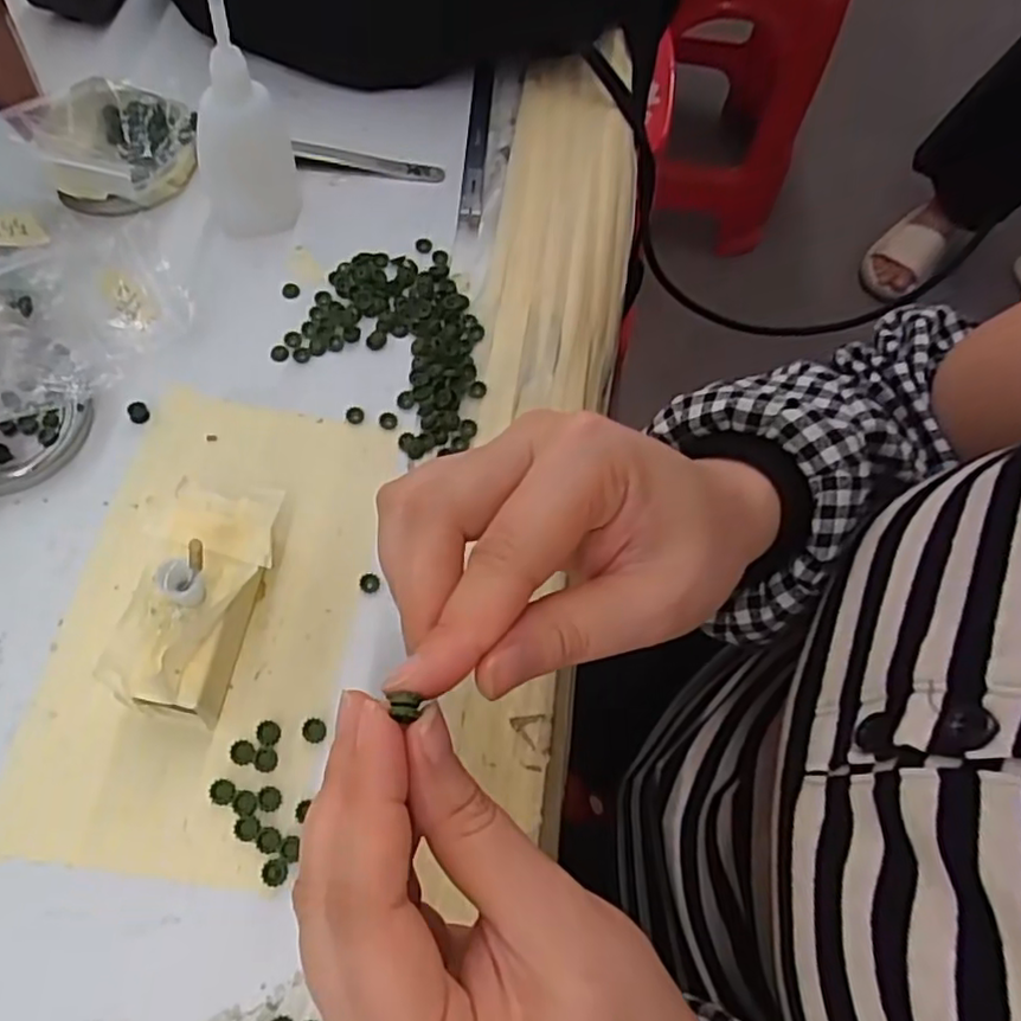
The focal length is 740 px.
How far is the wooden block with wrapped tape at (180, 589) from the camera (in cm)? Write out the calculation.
Endpoints: (226, 494), (152, 707)
Physical span ≈ 8.3 cm
Span in pixels = √((226 − 152)² + (707 − 494)²) = 225 px
Distance = focal length × physical span / span in pixels = 740 × 8.3 / 225 = 27.3 cm
